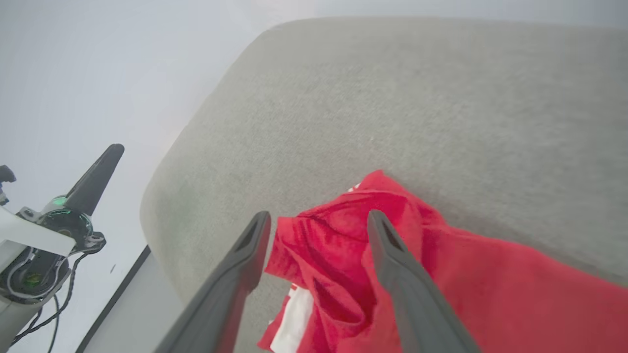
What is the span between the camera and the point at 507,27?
9.95 inches

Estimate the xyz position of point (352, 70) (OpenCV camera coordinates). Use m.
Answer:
(0.052, -0.138, 0.321)

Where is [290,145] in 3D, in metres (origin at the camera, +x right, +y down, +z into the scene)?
(-0.028, -0.036, 0.305)

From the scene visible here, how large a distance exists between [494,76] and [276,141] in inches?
9.75

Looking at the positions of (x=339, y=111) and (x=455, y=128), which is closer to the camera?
(x=455, y=128)

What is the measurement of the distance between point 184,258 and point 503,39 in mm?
469

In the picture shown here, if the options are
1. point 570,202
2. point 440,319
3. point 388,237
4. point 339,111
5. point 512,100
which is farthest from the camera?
point 339,111

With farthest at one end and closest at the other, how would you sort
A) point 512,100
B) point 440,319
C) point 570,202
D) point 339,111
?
point 339,111 > point 512,100 > point 570,202 > point 440,319

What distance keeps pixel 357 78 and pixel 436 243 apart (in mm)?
234

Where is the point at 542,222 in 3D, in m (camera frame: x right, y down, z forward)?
(0.158, 0.033, 0.161)

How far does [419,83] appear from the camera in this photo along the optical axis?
0.866 ft

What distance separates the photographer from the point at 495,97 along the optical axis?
8.57 inches

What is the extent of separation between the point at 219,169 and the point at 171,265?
0.153 metres

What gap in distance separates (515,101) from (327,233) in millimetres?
202

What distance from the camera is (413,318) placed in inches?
2.41

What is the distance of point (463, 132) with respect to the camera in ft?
0.707

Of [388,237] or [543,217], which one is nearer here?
[388,237]

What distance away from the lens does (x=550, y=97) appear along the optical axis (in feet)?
0.646

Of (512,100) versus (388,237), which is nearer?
(388,237)

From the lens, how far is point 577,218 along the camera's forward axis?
15.3 centimetres

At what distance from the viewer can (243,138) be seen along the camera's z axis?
358 mm

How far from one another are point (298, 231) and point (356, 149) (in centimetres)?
11.5

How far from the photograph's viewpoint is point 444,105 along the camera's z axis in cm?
23.7
